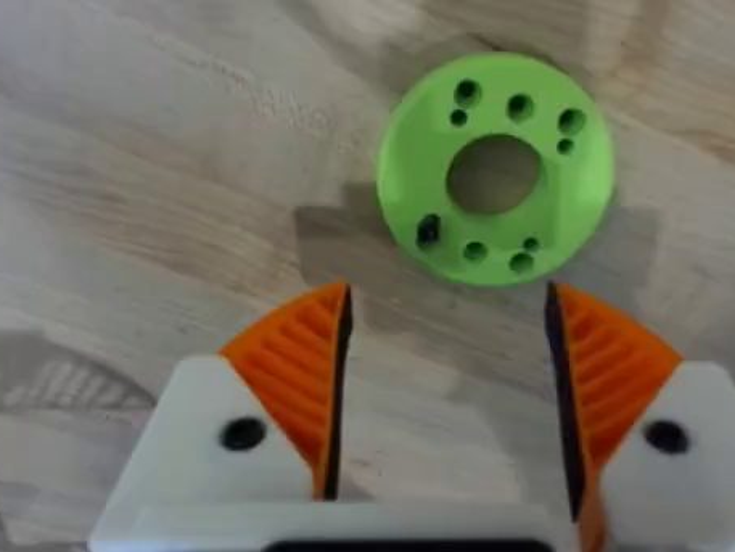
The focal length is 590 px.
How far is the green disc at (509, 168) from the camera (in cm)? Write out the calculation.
True size ≈ 8.6 cm
Opposite edges: (378, 168), (613, 168)
Size in the image = 613 - 378 = 235 px
Depth = focal length · true size / size in the image = 590 · 8.6 / 235 = 21.6 cm
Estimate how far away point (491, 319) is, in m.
0.268
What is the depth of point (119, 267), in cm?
24.8
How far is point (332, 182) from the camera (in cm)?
23.5
